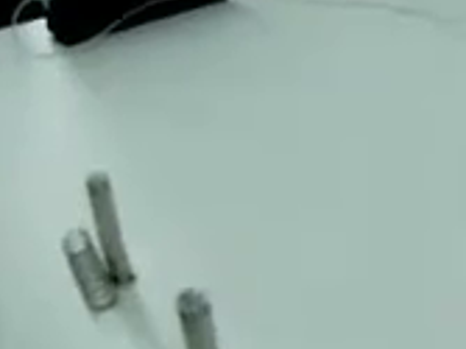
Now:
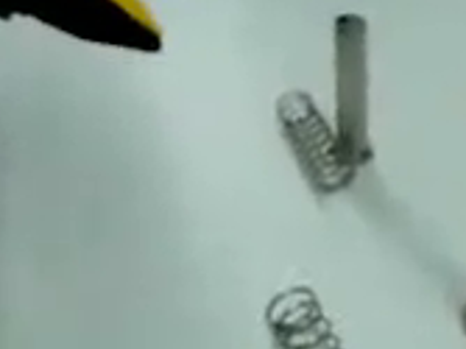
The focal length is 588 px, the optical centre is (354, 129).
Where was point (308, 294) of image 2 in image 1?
out of view
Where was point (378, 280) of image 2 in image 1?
out of view
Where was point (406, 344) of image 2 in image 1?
out of view
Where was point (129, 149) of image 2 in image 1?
out of view
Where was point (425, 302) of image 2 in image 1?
out of view
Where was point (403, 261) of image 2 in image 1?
out of view
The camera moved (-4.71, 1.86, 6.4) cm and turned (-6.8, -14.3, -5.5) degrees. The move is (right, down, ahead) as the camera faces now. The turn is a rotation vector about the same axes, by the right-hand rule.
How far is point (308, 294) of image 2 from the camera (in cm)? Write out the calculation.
Same point in image 1: out of view, so can't triangulate
Depth ~ 17.0 cm
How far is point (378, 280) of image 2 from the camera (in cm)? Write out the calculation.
Same point in image 1: out of view, so can't triangulate
Depth ~ 18.0 cm
